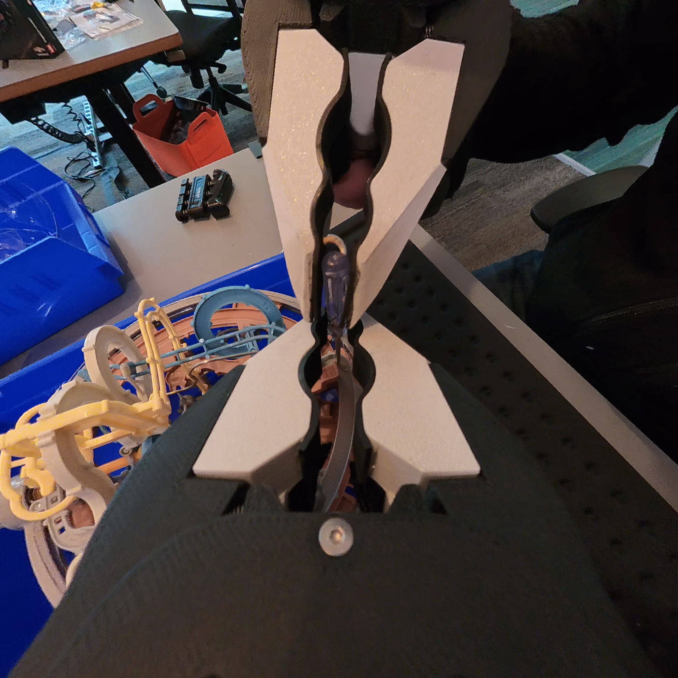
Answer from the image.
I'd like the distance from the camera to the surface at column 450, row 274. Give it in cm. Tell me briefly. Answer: Approximately 33.8 centimetres.
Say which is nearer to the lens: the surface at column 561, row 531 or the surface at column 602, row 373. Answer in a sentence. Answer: It's the surface at column 561, row 531.
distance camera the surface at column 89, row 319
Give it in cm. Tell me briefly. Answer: 35.3 centimetres.
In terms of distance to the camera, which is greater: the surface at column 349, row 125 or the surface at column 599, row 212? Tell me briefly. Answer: Probably the surface at column 599, row 212.
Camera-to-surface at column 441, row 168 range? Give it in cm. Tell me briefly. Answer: About 9.6 centimetres from the camera.
